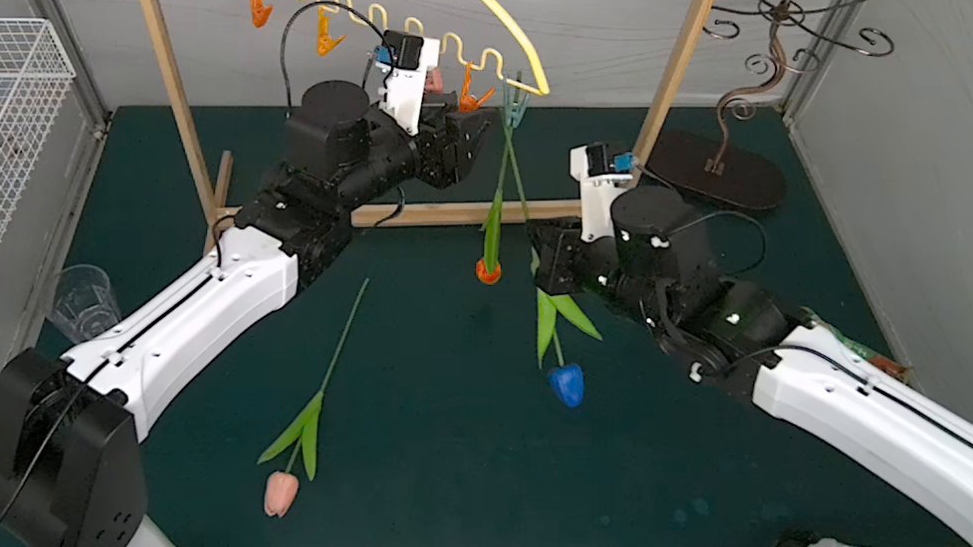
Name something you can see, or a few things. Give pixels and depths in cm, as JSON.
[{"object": "pink artificial tulip", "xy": [282, 492], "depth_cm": 81.9}, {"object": "dark metal jewelry stand", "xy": [716, 165], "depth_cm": 113.8}]
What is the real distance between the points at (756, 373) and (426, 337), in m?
0.503
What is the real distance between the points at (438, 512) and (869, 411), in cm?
49.5
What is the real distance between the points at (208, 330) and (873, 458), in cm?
45.9
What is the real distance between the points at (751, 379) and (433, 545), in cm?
44.2
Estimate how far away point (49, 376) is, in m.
0.465
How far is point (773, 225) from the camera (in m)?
1.095
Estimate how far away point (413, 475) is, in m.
0.856
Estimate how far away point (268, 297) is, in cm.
56.9
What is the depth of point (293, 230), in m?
0.598
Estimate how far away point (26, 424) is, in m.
0.444
